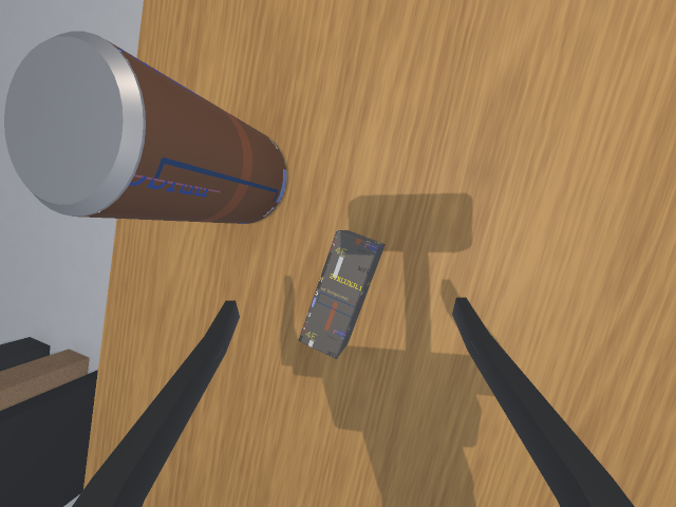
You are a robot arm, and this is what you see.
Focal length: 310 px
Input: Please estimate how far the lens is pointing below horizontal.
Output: 74°
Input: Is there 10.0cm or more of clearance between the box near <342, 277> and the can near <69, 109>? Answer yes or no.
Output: No
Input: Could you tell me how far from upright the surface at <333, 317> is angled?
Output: 90°
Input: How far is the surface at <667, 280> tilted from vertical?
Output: 90°
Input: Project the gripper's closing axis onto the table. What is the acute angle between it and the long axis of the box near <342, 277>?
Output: 69°
